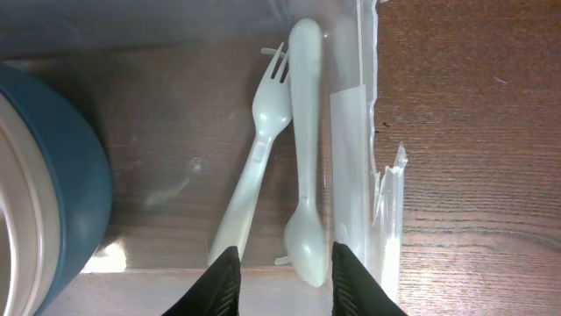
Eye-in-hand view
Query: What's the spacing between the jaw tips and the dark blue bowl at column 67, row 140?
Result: 0.129 m
